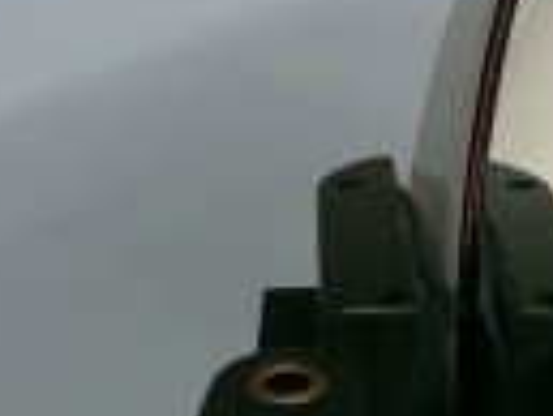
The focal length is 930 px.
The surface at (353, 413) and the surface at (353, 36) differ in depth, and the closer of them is the surface at (353, 413).
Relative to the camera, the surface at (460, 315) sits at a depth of nine centimetres.
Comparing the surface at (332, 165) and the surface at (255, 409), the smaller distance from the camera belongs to the surface at (255, 409).
